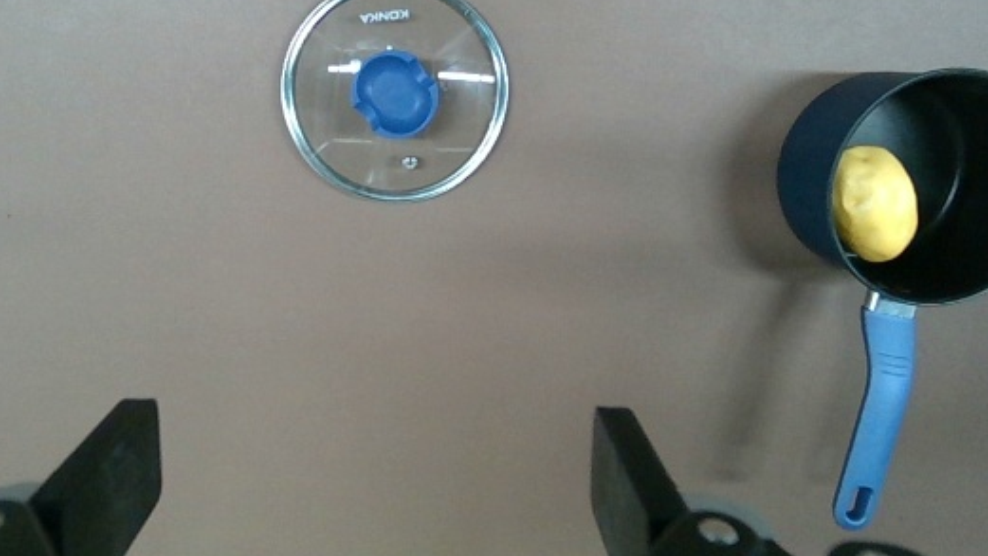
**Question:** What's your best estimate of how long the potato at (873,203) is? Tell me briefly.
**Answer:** I make the potato at (873,203) about 8.5 centimetres.

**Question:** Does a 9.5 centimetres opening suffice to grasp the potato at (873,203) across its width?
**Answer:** Yes.

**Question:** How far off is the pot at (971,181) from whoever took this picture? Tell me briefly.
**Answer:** It's 57.5 centimetres away.

